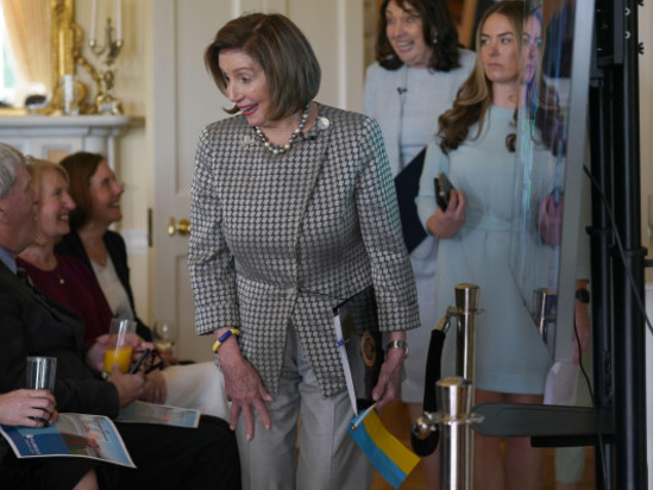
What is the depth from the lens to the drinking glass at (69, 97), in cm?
589.5
